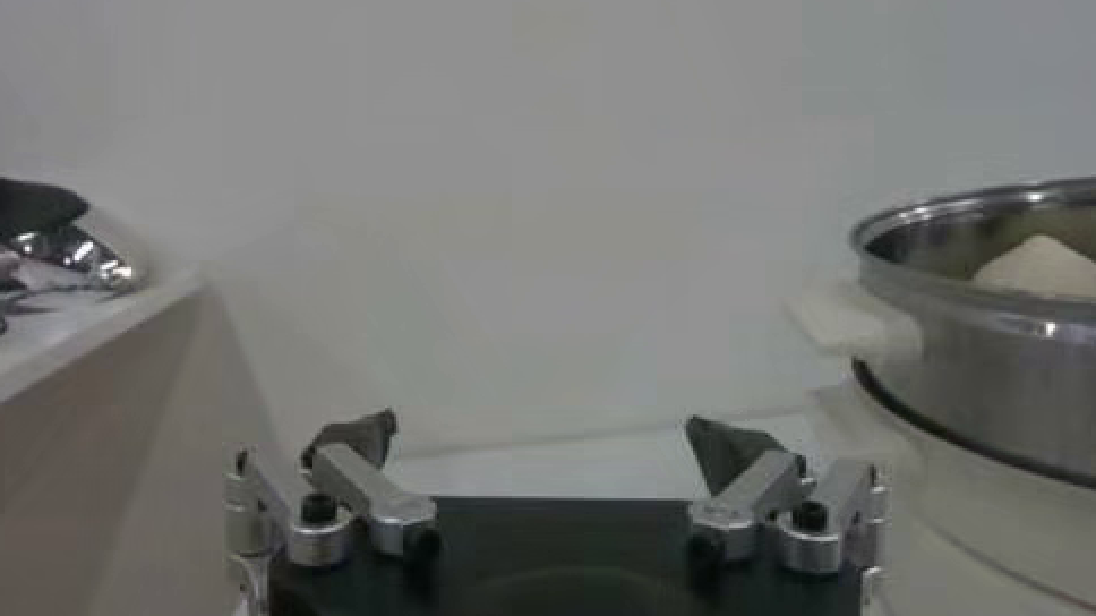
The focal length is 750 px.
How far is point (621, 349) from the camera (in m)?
0.700
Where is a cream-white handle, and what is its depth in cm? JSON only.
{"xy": [857, 327], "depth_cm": 35.4}
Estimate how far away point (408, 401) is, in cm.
71.8
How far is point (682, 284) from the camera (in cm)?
68.6
